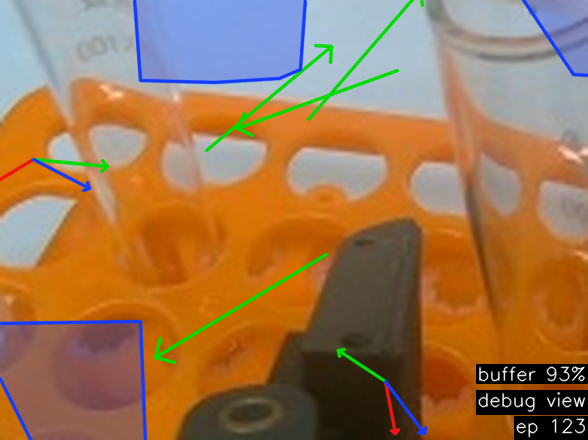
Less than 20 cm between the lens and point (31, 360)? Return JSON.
{"answer": true}
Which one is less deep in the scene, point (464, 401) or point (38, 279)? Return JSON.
{"answer": "point (464, 401)"}
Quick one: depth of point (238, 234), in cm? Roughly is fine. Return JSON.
{"answer_cm": 14}
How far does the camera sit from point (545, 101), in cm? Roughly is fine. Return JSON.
{"answer_cm": 6}
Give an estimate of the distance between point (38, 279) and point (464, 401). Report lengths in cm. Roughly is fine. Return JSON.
{"answer_cm": 7}
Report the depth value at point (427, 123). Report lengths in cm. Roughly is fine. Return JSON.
{"answer_cm": 15}
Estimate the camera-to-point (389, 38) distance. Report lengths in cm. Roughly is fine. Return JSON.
{"answer_cm": 26}
